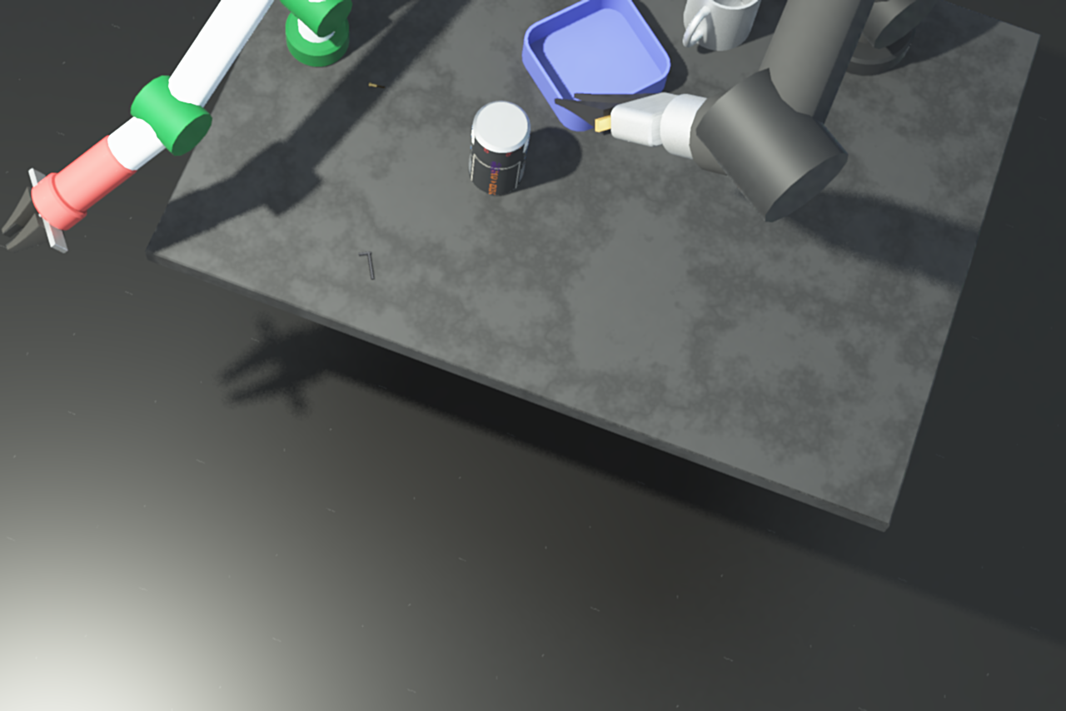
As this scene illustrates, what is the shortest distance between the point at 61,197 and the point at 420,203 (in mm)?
441

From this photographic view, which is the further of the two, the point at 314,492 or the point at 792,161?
the point at 314,492

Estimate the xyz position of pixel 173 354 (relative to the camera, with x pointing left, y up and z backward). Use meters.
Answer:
(0.527, 0.002, -2.945)

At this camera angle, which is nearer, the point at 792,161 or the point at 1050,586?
the point at 792,161

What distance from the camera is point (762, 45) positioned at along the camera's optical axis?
2495 mm

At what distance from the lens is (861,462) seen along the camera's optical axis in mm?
2311

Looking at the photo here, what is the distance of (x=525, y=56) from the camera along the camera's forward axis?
2.439m

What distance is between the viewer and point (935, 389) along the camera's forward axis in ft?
9.895

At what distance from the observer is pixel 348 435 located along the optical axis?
9.586 feet

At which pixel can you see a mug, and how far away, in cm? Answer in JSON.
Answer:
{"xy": [719, 22], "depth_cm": 242.7}

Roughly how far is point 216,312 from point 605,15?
2.693 ft

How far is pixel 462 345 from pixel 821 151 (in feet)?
2.082

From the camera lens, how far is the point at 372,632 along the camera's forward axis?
2.822 metres

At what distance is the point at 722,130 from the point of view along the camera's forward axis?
6.051ft

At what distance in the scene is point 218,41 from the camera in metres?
2.101

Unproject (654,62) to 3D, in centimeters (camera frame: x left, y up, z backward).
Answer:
(-14.9, 36.1, -247.2)

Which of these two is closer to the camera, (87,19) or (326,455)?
(326,455)

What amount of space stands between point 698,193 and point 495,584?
73.0cm
